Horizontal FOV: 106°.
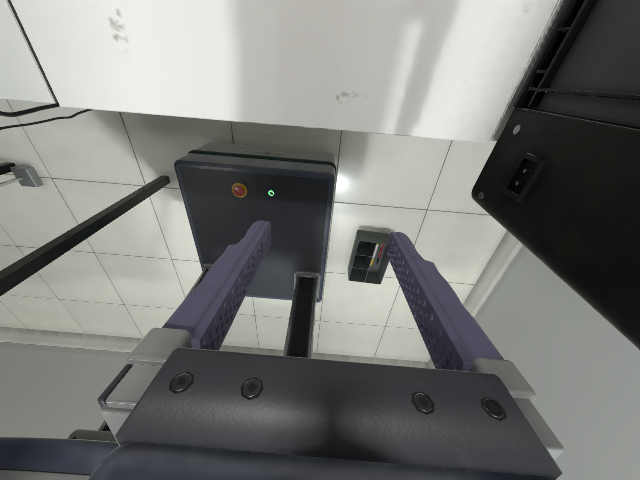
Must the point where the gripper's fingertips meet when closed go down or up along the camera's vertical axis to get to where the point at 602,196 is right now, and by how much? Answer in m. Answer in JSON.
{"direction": "up", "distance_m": 0.018}

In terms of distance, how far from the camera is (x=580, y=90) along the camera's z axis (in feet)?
0.433

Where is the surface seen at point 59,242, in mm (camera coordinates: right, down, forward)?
(-652, 6, 609)

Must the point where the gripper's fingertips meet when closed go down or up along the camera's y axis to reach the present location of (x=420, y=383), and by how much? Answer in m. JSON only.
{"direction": "down", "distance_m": 0.035}

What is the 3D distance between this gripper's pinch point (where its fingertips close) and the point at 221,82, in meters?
0.134

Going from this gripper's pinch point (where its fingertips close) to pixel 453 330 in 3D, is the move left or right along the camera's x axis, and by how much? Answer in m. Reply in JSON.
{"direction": "right", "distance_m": 0.041}

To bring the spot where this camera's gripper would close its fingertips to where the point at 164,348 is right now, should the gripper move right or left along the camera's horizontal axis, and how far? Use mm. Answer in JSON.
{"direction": "left", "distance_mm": 50}

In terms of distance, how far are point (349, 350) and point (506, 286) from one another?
1.017 meters

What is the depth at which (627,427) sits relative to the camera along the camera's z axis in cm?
63.4

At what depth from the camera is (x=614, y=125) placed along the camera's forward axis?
0.112m

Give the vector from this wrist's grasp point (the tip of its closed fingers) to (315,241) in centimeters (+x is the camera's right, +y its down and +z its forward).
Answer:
(-2.2, 0.7, 67.6)

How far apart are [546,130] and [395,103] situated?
0.300 ft

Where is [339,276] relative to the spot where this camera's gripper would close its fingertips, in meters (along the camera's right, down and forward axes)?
(0.096, 0.194, 1.114)

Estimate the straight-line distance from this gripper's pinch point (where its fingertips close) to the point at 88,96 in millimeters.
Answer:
209

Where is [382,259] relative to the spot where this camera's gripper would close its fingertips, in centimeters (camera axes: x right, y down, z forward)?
(30.0, 9.7, 102.4)

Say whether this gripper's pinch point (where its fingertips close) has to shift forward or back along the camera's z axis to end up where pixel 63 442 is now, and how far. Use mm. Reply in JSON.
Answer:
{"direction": "forward", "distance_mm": 115}

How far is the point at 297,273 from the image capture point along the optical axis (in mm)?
923

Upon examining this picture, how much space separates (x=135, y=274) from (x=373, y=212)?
1.320 m

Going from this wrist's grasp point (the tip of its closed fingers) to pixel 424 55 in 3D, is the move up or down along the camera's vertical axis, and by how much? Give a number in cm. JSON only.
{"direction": "up", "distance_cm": 11.9}

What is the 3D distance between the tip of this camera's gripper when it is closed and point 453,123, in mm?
126
